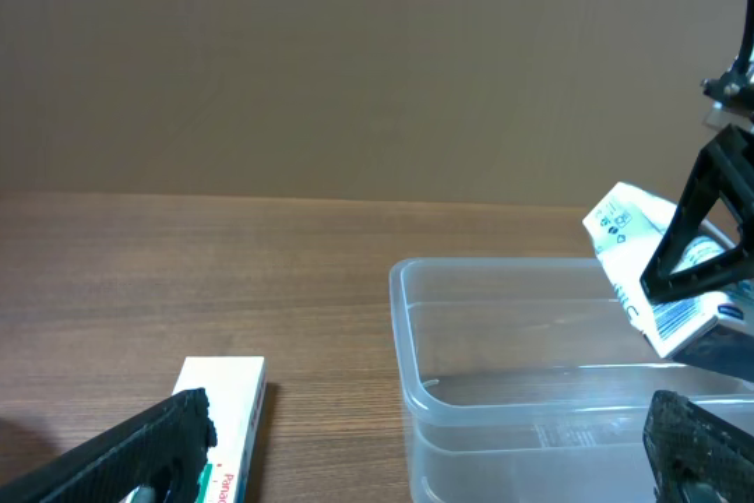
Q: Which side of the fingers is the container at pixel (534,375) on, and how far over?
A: Around 3.2 inches to the right.
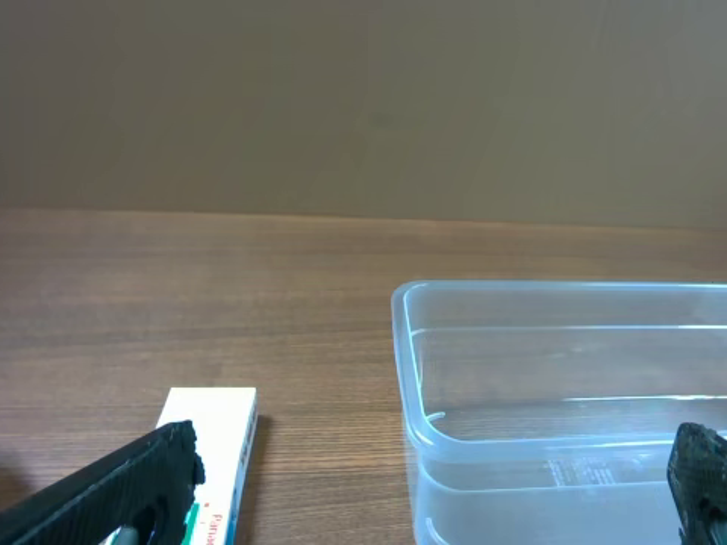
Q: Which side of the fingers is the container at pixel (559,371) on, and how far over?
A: Around 3.4 inches to the right.
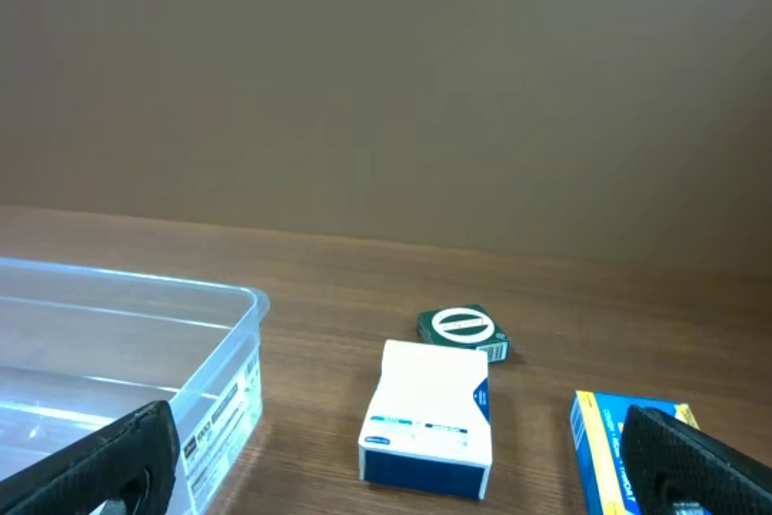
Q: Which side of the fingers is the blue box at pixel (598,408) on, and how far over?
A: Around 5.2 inches to the right.
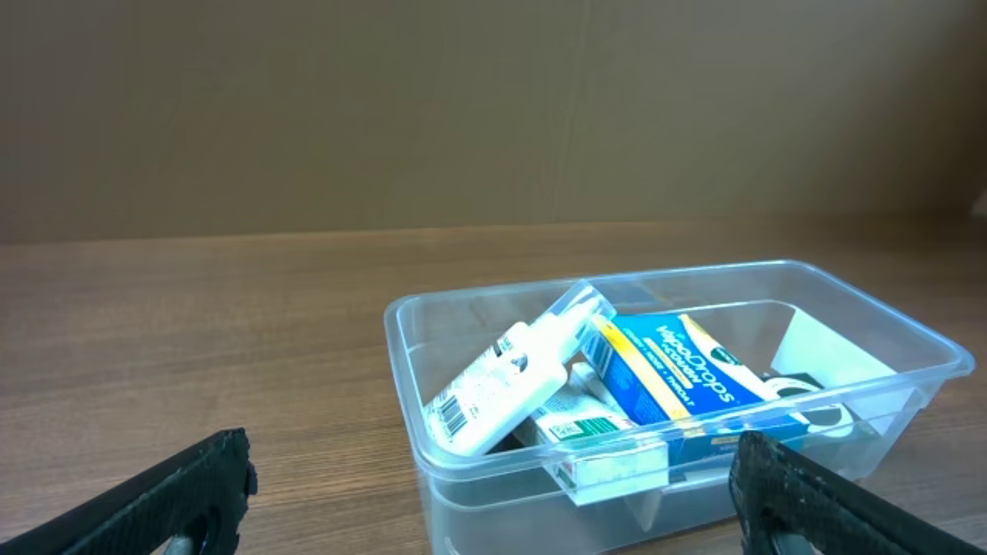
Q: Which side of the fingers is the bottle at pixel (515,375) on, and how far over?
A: Around 0.4 inches to the right.
